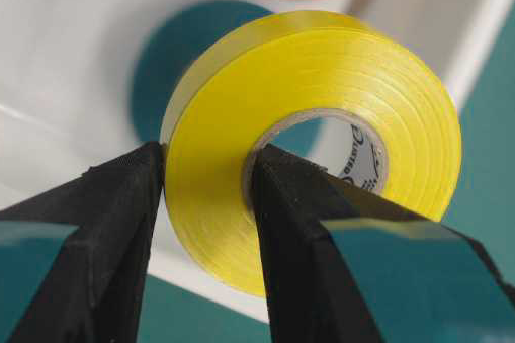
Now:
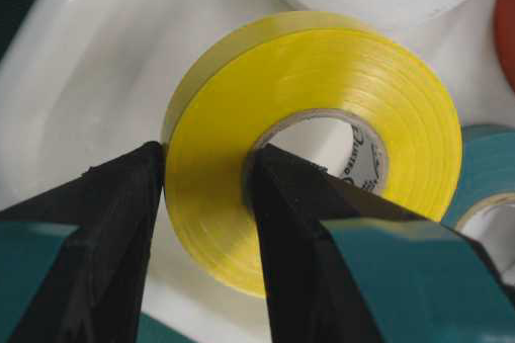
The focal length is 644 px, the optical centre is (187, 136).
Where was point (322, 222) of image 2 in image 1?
on the gripper
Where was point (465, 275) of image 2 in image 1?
on the gripper
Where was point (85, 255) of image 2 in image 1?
on the gripper
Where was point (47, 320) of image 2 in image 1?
on the gripper
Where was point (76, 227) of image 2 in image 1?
on the gripper
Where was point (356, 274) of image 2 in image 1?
on the gripper
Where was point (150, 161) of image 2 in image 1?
on the gripper
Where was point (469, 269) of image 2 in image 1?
on the gripper
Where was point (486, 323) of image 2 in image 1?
on the gripper
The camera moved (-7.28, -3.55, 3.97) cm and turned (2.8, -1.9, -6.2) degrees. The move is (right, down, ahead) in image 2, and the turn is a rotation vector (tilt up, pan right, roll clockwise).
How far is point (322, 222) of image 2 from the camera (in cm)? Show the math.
Same point in image 1: it moves with the camera, so can't triangulate
Depth by eye ~ 9.4 cm
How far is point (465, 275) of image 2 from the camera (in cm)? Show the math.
Same point in image 1: it moves with the camera, so can't triangulate
Depth by eye ~ 8.2 cm
